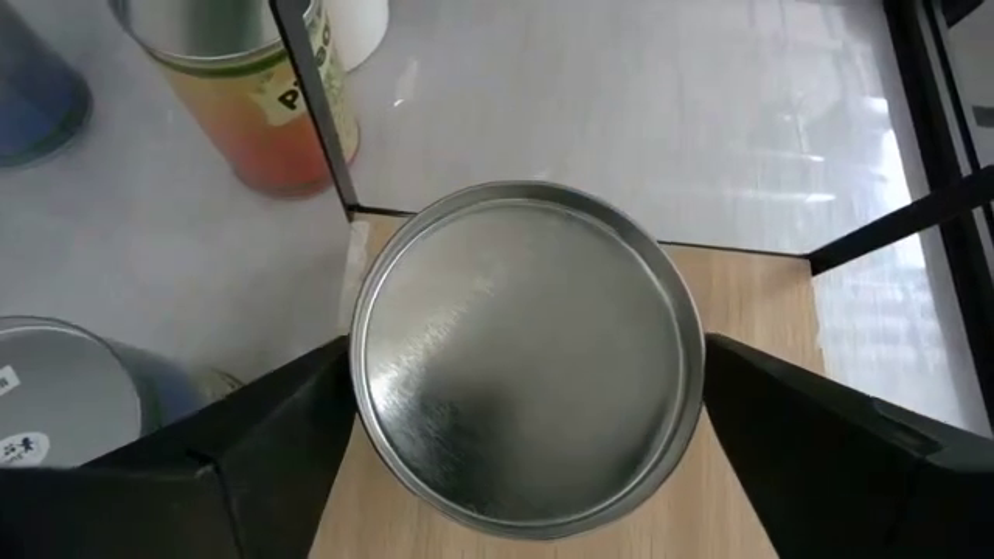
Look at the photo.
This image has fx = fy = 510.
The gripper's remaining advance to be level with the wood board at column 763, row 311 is ten centimetres.
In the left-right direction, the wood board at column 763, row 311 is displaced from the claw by ten centimetres right.
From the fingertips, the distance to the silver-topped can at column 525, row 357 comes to one centimetre.
